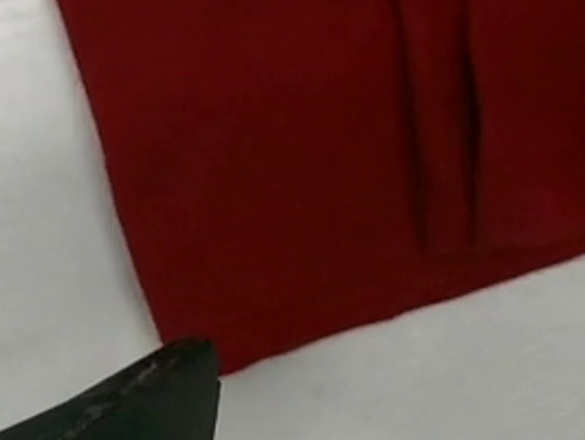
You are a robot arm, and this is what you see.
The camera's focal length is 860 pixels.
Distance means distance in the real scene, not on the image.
how far away is point (x=122, y=313) from point (x=166, y=86)
Tell me briefly.
Answer:
The Euclidean distance from point (x=166, y=86) to point (x=122, y=313) measures 6.3 cm.
Work out how far point (x=262, y=377) is from the camera's viewpoint. Answer in a sentence.
Answer:
The distance from the camera to point (x=262, y=377) comes out to 25.9 cm.
Order point (x=170, y=359) and point (x=97, y=62) by distance to the camera: which is closest? Answer in a sentence.
Answer:
Looking at point (x=170, y=359) and point (x=97, y=62), the camera sits closer to point (x=170, y=359).
From where this photo was taken, how far away is point (x=166, y=86)? Answer in a sentence.
Answer:
Seen from the camera, point (x=166, y=86) lies at a depth of 23.7 cm.
I'd like the distance from the camera to point (x=122, y=313). Tell me briefly.
Answer:
The distance between the lens and point (x=122, y=313) is 24.8 cm.
need distance point (x=262, y=377) to point (x=97, y=62)
Tell me briefly.
Answer:
The estimated distance from point (x=97, y=62) to point (x=262, y=377) is 9.9 cm.
Point (x=403, y=137) is how far from the camera? Tell me briefly.
Answer:
Point (x=403, y=137) has a depth from the camera of 24.9 cm.
Where along the depth axis is point (x=203, y=168), counting from the camera? Tell me briefly.
Answer:
Point (x=203, y=168) appears at a camera distance of 24.2 cm.
